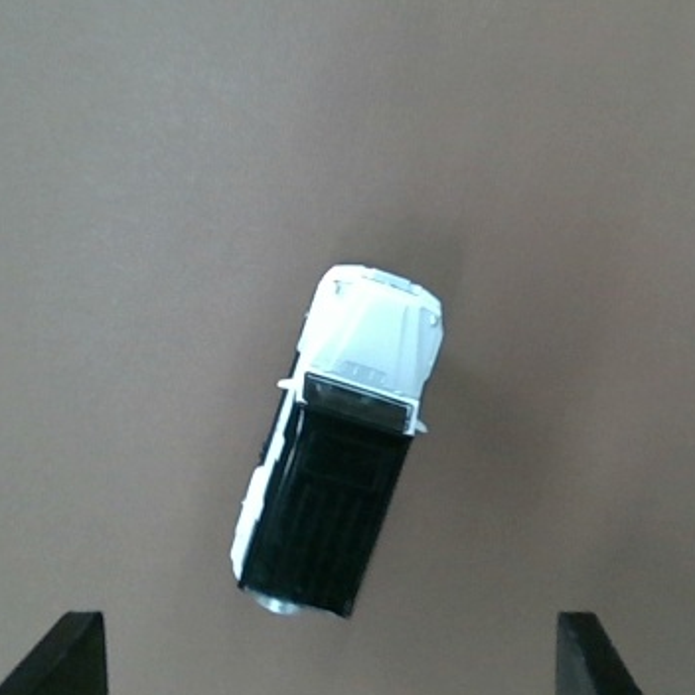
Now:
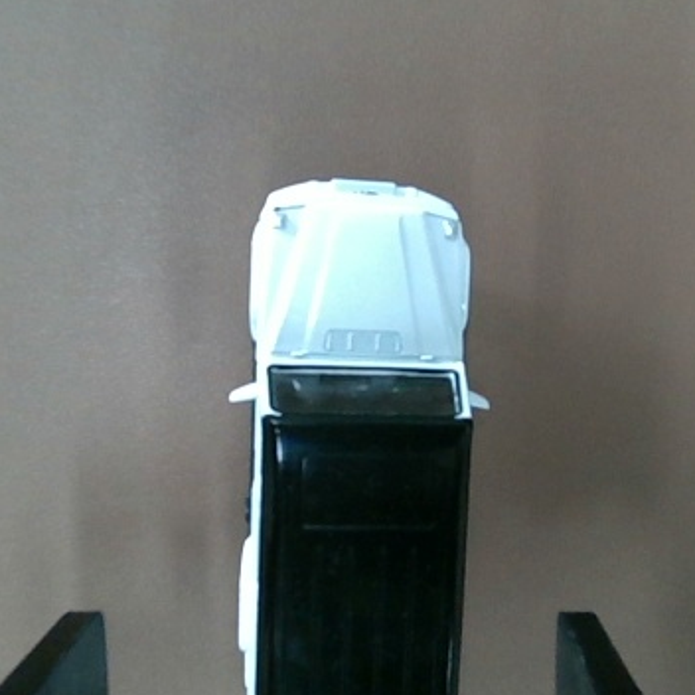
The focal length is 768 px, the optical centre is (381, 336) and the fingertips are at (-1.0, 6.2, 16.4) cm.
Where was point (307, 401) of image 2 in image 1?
[322, 399]
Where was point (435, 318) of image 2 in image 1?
[409, 371]
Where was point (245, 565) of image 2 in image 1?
[255, 480]
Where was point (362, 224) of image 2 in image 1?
[383, 304]
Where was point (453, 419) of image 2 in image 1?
[401, 433]
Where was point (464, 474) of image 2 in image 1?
[399, 465]
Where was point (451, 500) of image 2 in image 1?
[388, 477]
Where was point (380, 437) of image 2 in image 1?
[358, 431]
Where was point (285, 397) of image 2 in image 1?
[310, 393]
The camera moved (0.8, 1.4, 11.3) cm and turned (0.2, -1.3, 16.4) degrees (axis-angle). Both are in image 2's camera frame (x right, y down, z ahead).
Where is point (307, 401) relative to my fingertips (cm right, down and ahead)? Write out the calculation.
Match in image 1: (322, 399)
Lens distortion: small
Corrected for the turn = (322, 399) rotated by (-0.2, 1.3, -16.4) degrees = (360, 413)
Shift in x = 360 - 307 = 53 px
Pixels from centre = 360 - 381 = -21 px
Depth = (focal length * move right - pixels from centre * move ahead) / shift = (768 * 0.8 - (-21) * 11.3) / 53 = (614.4 - (-237.3)) / 53 = 851.7 / 53 = 16.1 cm
Right of the camera = (x - centre x) * depth / focal length = (307 - 381) * 16.1 / 768 = -1.6 cm
Down from the camera = (y - centre y) * depth / focal length = (401 - 336) * 16.1 / 768 = 1.4 cm
From the fingertips = (right, down, depth) - fingertips = (-1.6, 1.4, 16.1) - (-1.0, 6.2, 16.4) = (-0.6, -4.8, -0.3) cm
Between the fingers? no
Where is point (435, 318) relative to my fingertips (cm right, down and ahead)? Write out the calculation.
Match in image 1: (409, 371)
Lens distortion: small
Corrected for the turn = (409, 371) rotated by (-0.2, 1.3, -16.4) degrees = (435, 362)
Shift in y = 362 - 318 = 44 px
Pixels from centre = 362 - 336 = 26 px
Depth = (focal length * move down - pixels from centre * move ahead) / shift = (768 * 1.4 - 26 * 11.3) / 44 = (1075.2 - 293.8) / 44 = 781.4 / 44 = 17.8 cm
Right of the camera = (x - centre x) * depth / focal length = (435 - 381) * 17.8 / 768 = 1.3 cm
Down from the camera = (y - centre y) * depth / focal length = (318 - 336) * 17.8 / 768 = -0.4 cm
From the fingertips = (right, down, depth) - fingertips = (1.3, -0.4, 17.8) - (-1.0, 6.2, 16.4) = (2.3, -6.6, 1.4) cm
Between the fingers? no
